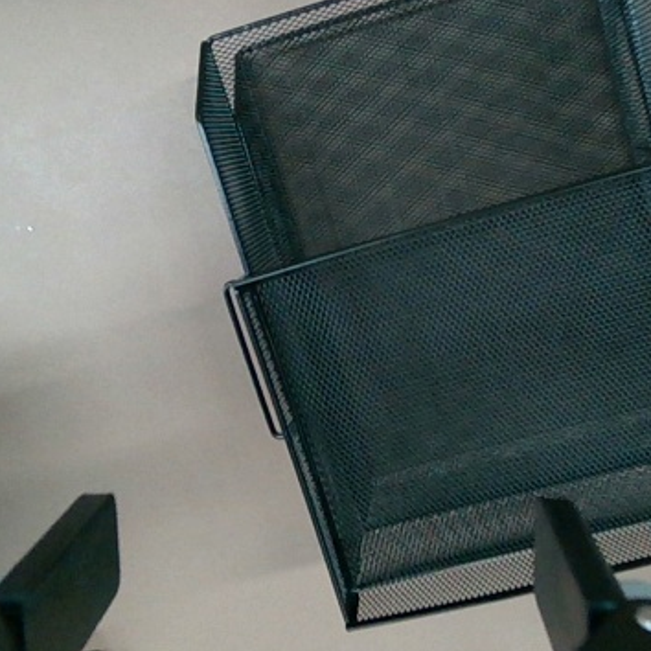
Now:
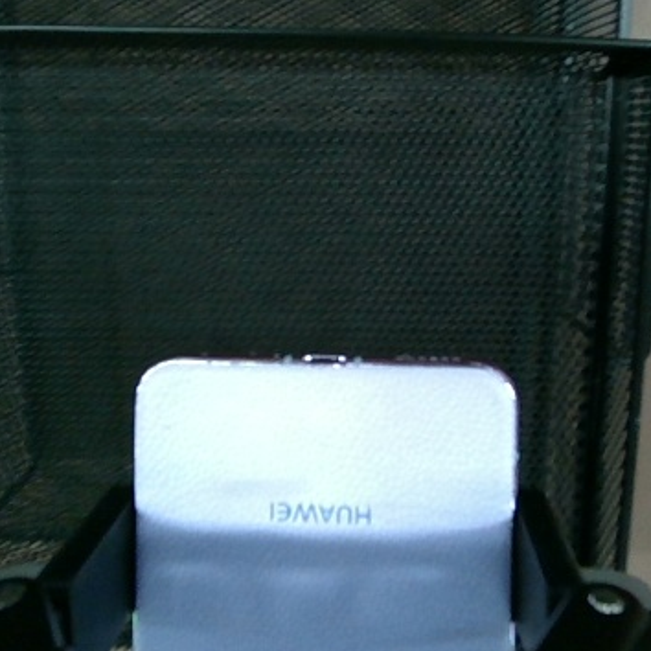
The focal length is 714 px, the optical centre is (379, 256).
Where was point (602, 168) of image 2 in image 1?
out of view
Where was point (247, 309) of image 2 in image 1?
[484, 344]
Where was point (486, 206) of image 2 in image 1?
[625, 233]
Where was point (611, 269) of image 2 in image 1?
out of view
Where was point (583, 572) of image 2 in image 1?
on the gripper
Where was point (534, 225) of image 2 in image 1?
out of view
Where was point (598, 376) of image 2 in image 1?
out of view
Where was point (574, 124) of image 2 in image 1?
out of view
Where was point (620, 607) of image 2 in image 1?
on the gripper
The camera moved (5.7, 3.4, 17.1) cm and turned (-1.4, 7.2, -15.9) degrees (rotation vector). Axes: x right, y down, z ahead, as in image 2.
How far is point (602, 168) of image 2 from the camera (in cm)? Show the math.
Match in image 1: out of view, so can't triangulate
Estimated depth ~ 21.2 cm
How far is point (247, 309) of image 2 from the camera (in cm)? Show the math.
Match in image 1: (484, 344)
Lens distortion: small
Without the rotation = (484, 344) rotated by (1.4, -7.2, 15.9) degrees = (369, 339)
Parallax in x = 369 - 247 = 122 px
Pixels from centre = 369 - 379 = -10 px
Depth = (focal length * move right - pixels from centre * move ahead) / parallax = (714 * 5.7 - (-10) * 17.1) / 122 = (4069.8 - (-171)) / 122 = 4240.8 / 122 = 34.8 cm
